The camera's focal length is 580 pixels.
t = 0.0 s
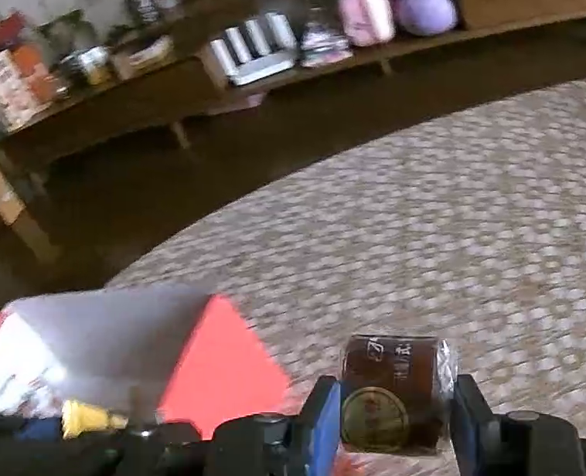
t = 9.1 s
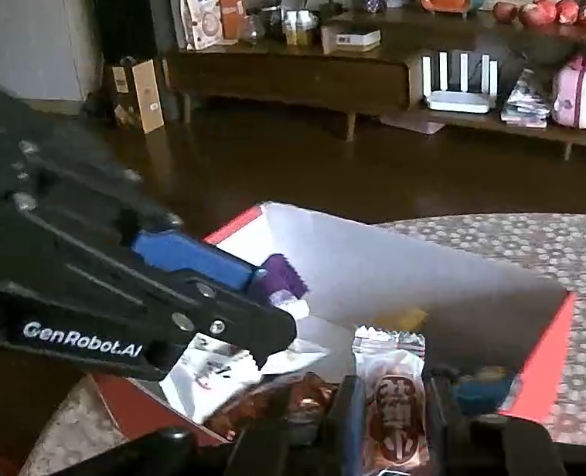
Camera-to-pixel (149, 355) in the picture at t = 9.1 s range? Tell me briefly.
Estimated at 0.15 m.

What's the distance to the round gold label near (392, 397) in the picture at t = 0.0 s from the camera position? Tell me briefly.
0.13 m.

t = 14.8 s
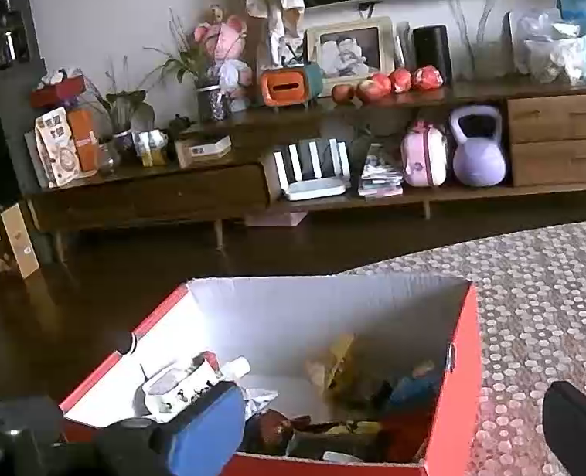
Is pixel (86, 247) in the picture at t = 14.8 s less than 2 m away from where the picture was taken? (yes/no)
no

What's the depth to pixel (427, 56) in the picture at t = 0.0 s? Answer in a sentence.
Its depth is about 1.85 m.

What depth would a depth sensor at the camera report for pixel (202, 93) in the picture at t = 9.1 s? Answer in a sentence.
Pixel (202, 93) in the picture at t = 9.1 s sits about 2.44 m away.

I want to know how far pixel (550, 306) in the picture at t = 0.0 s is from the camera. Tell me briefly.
0.38 m, roughly.

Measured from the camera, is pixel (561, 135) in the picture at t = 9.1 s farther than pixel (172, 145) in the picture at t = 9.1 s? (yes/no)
no

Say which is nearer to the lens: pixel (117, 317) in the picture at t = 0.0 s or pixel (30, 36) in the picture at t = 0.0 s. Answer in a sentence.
That would be pixel (117, 317) in the picture at t = 0.0 s.

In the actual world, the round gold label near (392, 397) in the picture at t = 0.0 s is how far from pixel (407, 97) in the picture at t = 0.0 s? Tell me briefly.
1.68 m or so.

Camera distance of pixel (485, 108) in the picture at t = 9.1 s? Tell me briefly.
1.81 m or so.

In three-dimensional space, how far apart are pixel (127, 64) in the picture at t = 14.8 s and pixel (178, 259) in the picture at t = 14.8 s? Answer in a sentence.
It comes to 0.88 m.

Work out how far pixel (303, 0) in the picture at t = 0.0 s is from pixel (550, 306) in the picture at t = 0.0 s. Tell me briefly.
Just about 1.67 m.

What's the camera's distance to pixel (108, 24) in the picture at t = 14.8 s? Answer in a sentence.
I'd say 2.32 m.

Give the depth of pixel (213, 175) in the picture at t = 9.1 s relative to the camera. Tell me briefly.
Close to 2.07 m.

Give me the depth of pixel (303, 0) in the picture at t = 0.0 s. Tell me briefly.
Somewhere near 1.82 m.

